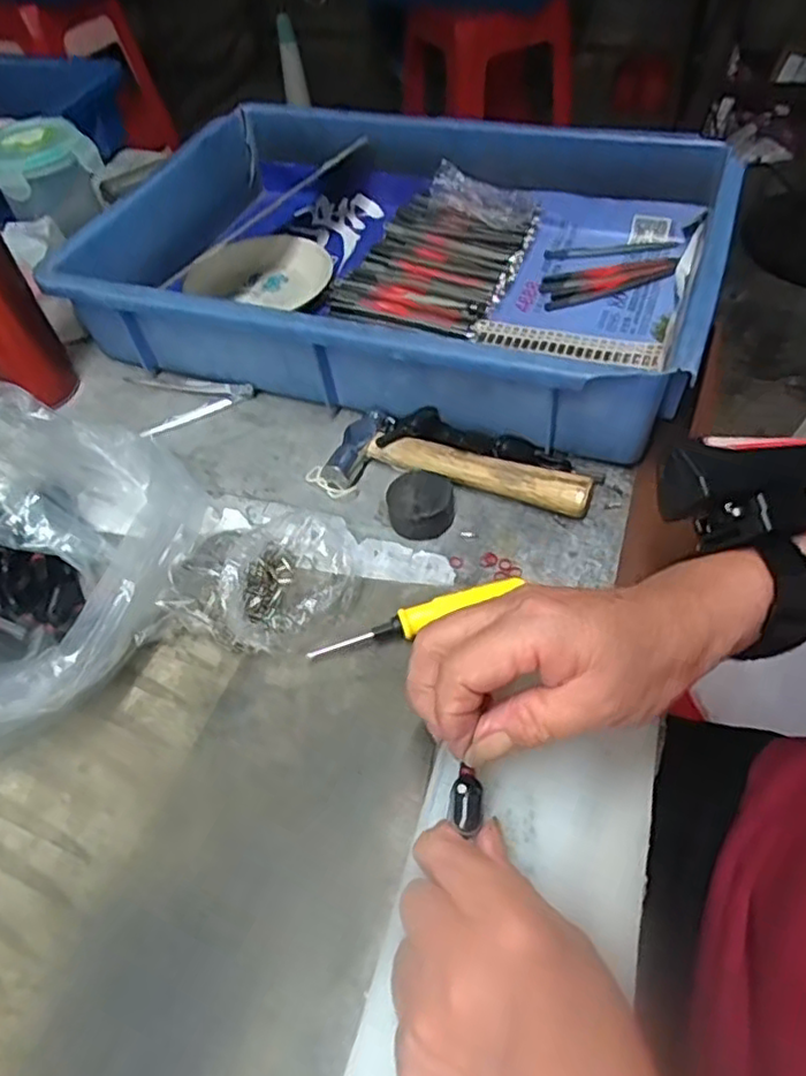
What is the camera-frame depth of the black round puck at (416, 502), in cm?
41.1
